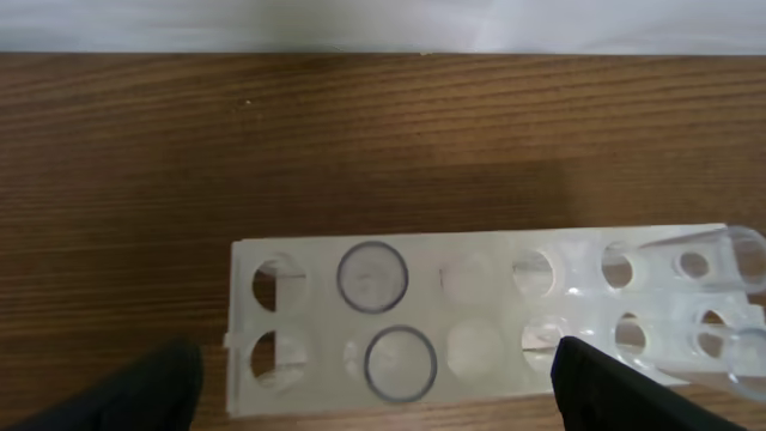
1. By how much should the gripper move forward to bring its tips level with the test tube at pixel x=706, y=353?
about 0.035m
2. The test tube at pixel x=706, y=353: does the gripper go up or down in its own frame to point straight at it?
down
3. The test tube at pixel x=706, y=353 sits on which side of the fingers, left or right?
right
